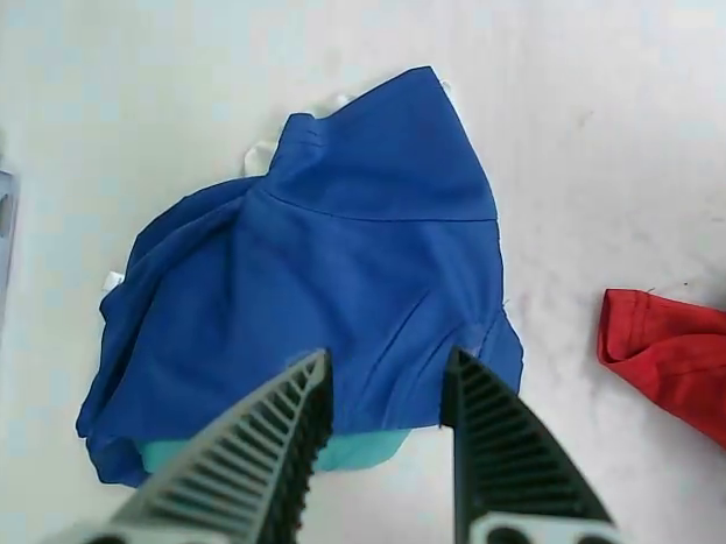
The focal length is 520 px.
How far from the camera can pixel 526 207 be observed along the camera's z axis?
11.77 inches

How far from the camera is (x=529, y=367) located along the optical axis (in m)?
0.290

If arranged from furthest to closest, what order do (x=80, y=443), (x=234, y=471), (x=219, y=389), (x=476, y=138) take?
(x=80, y=443) → (x=476, y=138) → (x=219, y=389) → (x=234, y=471)

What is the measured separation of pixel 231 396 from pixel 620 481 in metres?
0.205

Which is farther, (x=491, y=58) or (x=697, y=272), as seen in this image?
(x=491, y=58)

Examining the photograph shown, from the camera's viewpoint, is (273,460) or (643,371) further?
(643,371)

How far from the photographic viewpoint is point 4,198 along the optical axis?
388 millimetres

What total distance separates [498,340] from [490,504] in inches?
7.86

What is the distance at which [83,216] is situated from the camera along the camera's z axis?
1.240 ft

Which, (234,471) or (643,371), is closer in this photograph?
(234,471)

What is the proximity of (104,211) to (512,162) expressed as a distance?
10.96 inches

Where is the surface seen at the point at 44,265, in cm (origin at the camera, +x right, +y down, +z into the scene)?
(-23.1, -0.5, 38.3)

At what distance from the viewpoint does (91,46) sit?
0.390 meters

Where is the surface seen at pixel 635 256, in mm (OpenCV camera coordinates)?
(145, -8, 282)

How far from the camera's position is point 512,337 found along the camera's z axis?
11.04 inches

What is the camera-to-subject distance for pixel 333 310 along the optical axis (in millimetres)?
273

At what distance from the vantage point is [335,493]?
311mm

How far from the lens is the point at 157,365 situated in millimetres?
265

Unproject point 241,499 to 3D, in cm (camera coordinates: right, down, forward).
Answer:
(-1.9, 3.6, 8.5)

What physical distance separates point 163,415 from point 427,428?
142 millimetres

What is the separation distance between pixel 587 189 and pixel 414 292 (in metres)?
0.115

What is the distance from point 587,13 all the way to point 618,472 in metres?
0.253

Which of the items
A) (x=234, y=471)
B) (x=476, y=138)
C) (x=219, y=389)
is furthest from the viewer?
(x=476, y=138)
